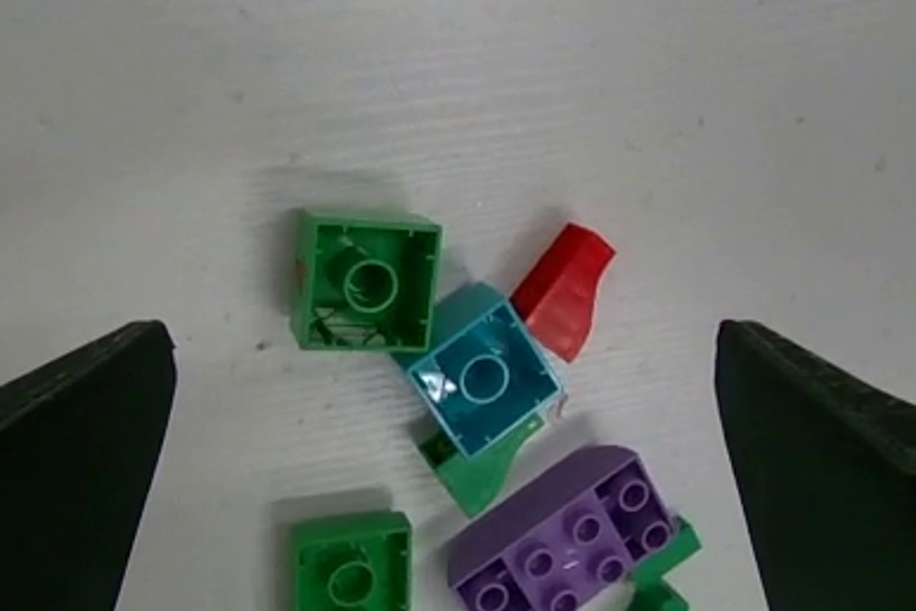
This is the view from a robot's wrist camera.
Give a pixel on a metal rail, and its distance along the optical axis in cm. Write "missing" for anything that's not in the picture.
missing
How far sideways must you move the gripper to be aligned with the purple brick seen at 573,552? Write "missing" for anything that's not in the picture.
3.4 centimetres right
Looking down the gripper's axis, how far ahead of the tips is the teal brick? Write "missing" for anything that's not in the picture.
4.4 centimetres
